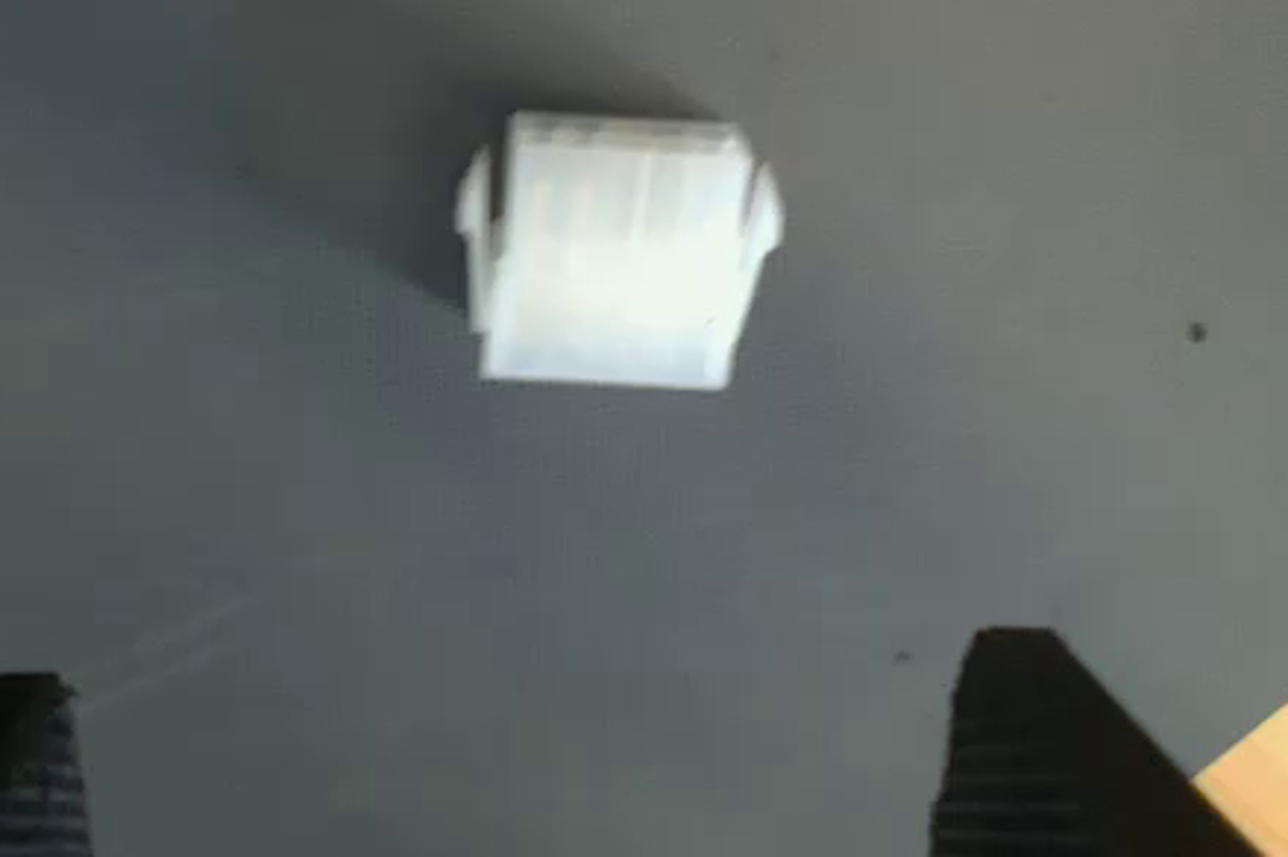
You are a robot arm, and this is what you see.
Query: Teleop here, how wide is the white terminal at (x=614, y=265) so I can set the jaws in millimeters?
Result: 28 mm.
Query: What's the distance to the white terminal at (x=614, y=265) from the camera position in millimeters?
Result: 171 mm.
